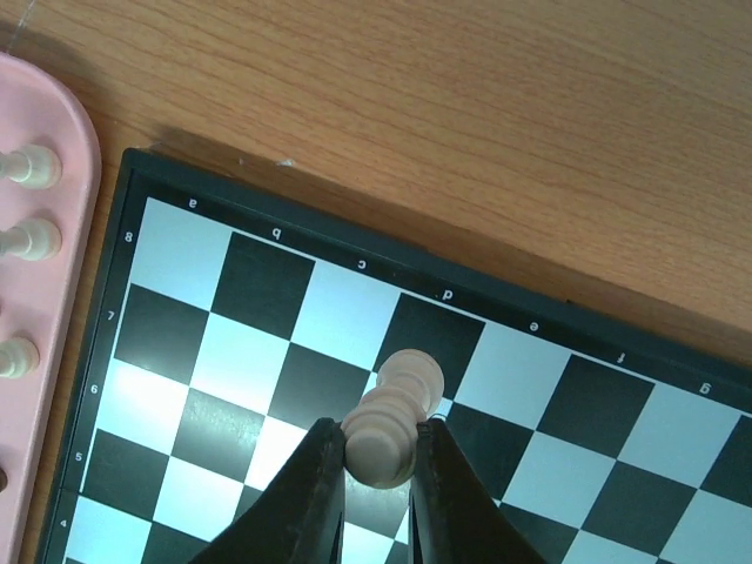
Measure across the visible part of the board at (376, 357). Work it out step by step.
Physical size ≈ 23.1 cm
Opposite edges: (81, 357), (710, 357)
Size in pixels = 710 - 81 = 629 px
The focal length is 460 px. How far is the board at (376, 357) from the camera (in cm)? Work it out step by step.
Distance = focal length * physical size / size in pixels = 460 * 23.1 / 629 = 16.9 cm
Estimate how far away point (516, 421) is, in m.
0.166
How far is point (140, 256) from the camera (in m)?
0.166
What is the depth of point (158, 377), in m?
0.175
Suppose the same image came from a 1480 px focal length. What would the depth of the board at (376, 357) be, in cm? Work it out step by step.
Distance = focal length * physical size / size in pixels = 1480 * 23.1 / 629 = 54.4 cm
